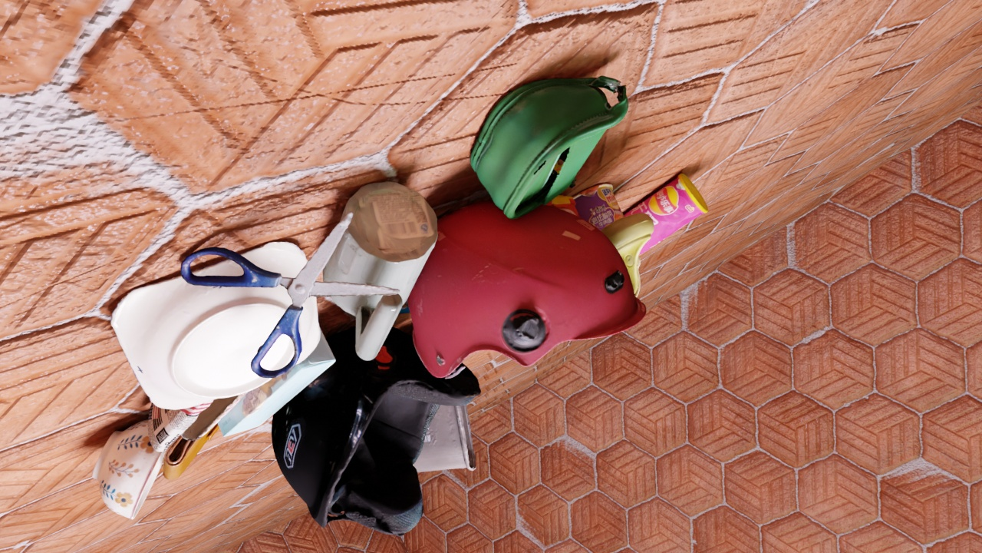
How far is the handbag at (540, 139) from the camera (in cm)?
62.1
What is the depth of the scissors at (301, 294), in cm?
54.1
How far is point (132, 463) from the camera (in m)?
0.782
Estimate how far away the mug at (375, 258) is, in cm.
60.6
